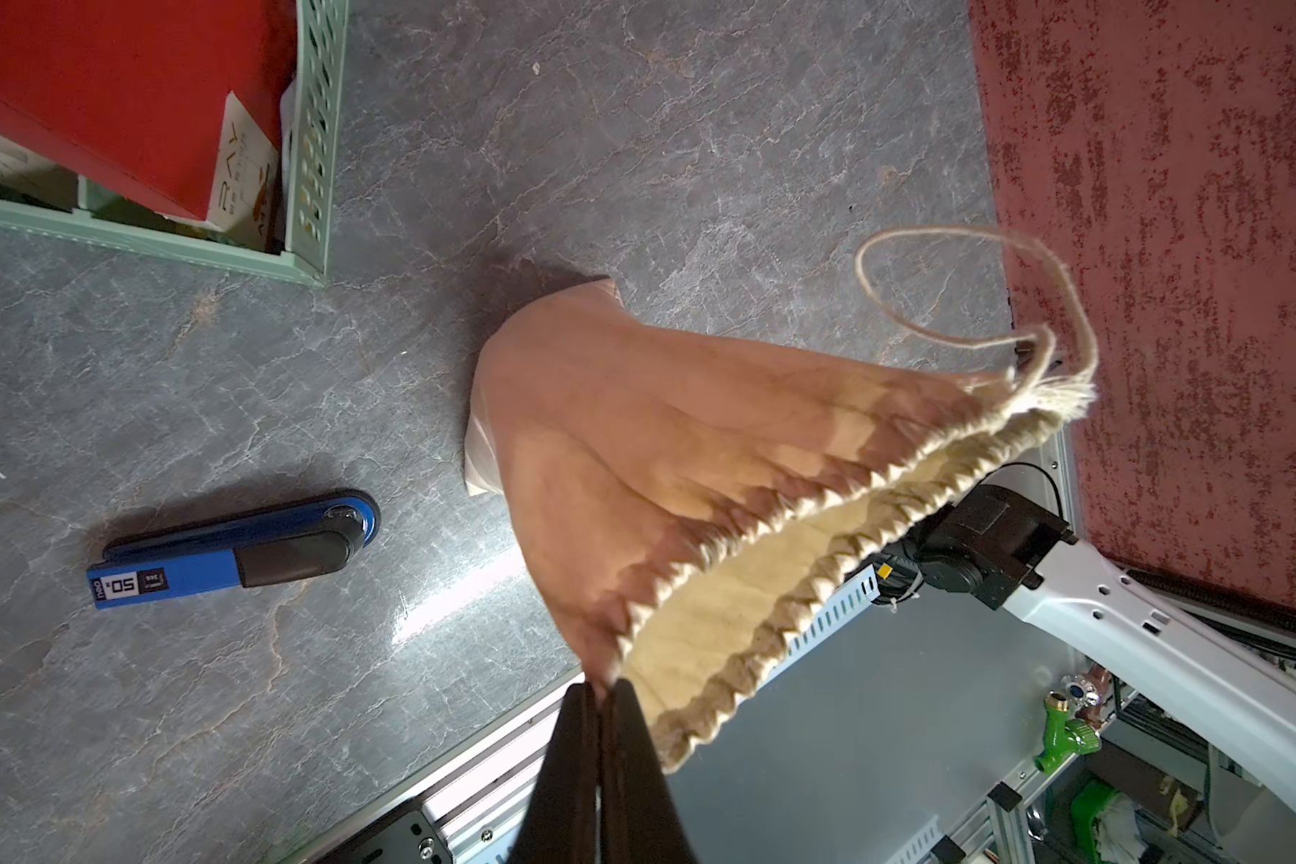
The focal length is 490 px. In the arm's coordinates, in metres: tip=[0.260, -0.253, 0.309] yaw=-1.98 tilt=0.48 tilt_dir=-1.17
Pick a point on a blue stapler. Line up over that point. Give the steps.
Blue stapler: pixel (295, 541)
Going straight down, the gripper lands at: (471, 452)
Error right in the image ≈ -0.108 m
Error up in the image ≈ -0.038 m
Image right, in the arm's axes = (cos(yaw), sin(yaw)) = (cos(-1.98), sin(-1.98)) = (-0.398, -0.917)
Image up, in the arm's axes = (-sin(yaw), cos(yaw)) = (0.917, -0.398)
Move = error right * image right + error up * image up = -0.108 * (-0.398, -0.917) + (-0.038) * (0.917, -0.398) = (0.008, 0.114) m
New position = tip + move = (0.260, -0.253) + (0.008, 0.114) = (0.268, -0.139) m
Distance to move = sqrt(0.008^2 + 0.114^2) = 0.114 m
Lined up already (within 0.02 m)? 0.114 >= 0.02, so no
